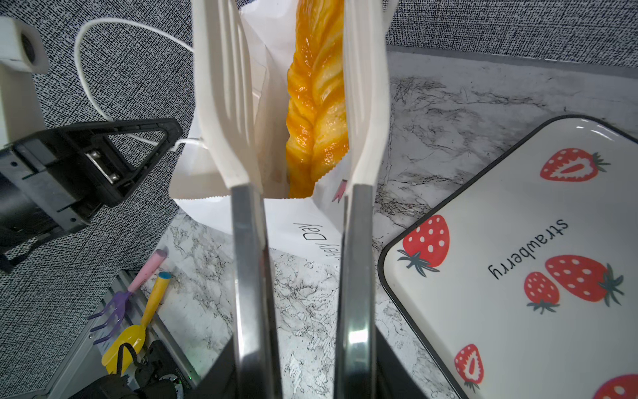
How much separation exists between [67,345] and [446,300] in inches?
31.81

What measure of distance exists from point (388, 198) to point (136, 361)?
548 mm

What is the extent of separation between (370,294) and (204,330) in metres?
0.468

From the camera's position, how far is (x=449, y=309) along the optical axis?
0.294m

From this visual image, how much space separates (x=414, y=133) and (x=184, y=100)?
52.4cm

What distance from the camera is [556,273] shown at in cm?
26.9

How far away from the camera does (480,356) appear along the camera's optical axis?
26.9 cm

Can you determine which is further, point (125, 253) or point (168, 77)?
point (125, 253)

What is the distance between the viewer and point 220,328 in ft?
1.339

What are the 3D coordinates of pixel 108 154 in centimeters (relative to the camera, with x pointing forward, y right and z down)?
(18.8, -16.9, -3.0)

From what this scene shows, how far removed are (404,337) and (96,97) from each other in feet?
2.126

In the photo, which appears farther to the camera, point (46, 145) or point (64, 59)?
point (64, 59)

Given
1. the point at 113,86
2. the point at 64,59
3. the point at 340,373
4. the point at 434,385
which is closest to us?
the point at 340,373

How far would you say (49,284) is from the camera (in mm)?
459

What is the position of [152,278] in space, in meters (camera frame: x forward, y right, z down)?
(0.507, -0.356, 0.185)

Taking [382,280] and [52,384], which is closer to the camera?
[382,280]

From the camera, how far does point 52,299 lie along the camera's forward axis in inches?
18.54

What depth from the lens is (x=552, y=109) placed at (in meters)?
0.334

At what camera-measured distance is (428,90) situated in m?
0.422

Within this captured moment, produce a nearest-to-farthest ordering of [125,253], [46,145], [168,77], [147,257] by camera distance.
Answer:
[46,145] → [168,77] → [125,253] → [147,257]

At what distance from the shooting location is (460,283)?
0.299 meters

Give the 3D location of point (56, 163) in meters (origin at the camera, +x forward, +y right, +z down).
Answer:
(0.160, -0.182, -0.019)

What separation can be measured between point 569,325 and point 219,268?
0.518 metres
